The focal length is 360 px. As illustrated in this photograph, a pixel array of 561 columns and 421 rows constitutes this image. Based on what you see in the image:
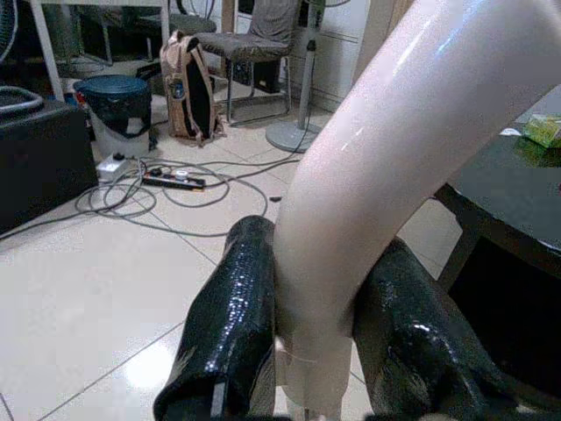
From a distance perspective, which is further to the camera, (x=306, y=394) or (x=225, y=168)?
(x=225, y=168)

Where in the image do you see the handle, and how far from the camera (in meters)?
(378,194), 0.062 meters

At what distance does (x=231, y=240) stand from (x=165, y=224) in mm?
1086

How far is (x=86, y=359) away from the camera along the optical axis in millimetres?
745

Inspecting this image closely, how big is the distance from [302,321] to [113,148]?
1428 millimetres

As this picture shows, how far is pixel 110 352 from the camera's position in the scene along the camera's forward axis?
0.762 metres

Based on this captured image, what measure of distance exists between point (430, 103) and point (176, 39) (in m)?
1.571

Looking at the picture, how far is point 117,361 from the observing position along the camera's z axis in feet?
2.451

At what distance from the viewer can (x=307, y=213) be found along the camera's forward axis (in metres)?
0.066

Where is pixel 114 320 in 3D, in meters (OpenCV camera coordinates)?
(-0.382, 0.262, 0.819)

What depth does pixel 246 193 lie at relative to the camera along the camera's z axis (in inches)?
50.70

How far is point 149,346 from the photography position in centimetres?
78.1

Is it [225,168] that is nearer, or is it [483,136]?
[483,136]

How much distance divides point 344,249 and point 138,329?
2.820 feet

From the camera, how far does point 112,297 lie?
0.865 meters

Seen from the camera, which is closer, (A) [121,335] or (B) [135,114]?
(A) [121,335]

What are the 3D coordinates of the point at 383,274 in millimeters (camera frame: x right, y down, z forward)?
(18, 12, 63)

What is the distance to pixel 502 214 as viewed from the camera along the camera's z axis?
0.640 meters
